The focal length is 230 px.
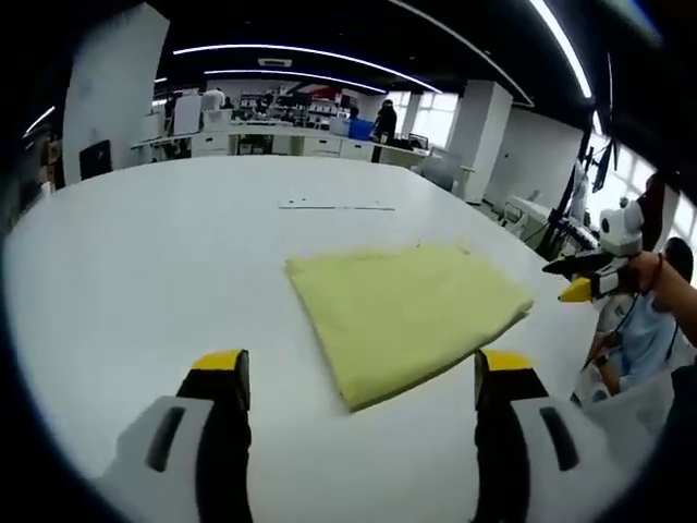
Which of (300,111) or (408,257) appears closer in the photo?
(408,257)

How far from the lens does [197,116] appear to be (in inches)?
56.88

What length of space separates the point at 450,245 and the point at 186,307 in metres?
0.480

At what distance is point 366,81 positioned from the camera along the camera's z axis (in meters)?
5.130

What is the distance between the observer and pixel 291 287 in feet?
0.930

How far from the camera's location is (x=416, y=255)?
40.1cm

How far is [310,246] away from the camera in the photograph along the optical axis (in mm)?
371

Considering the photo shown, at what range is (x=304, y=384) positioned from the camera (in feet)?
0.587

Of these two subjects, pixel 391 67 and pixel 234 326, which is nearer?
pixel 234 326

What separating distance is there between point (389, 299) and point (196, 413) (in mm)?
261

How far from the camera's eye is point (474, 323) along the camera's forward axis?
0.931 ft

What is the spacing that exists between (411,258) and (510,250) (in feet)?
1.204

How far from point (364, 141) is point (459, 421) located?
8.821 feet

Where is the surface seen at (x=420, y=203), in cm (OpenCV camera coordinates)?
(19.3, -17.1, 68.6)

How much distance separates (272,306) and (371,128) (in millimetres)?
2648

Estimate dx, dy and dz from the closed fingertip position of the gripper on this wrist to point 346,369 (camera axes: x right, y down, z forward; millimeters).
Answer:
(-9, 54, 73)

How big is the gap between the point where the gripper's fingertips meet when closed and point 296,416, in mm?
96

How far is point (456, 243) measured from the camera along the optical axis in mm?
488

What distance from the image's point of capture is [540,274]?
46.6 centimetres

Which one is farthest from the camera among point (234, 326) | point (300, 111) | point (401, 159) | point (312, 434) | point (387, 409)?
point (300, 111)

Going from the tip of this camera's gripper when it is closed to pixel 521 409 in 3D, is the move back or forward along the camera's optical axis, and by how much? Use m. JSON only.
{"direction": "back", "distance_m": 0.073}

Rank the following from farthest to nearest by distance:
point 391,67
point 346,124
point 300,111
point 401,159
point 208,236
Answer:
point 300,111, point 391,67, point 401,159, point 346,124, point 208,236

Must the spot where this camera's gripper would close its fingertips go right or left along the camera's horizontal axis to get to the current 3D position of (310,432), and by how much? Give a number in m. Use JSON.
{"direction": "left", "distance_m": 0.036}

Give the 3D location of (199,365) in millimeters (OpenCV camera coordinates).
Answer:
(-71, 48, 76)

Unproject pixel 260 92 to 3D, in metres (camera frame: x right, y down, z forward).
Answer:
(-2.619, -4.426, 4.539)

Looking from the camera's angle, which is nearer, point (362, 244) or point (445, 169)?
point (362, 244)

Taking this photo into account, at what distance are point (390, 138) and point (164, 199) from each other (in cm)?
267.0
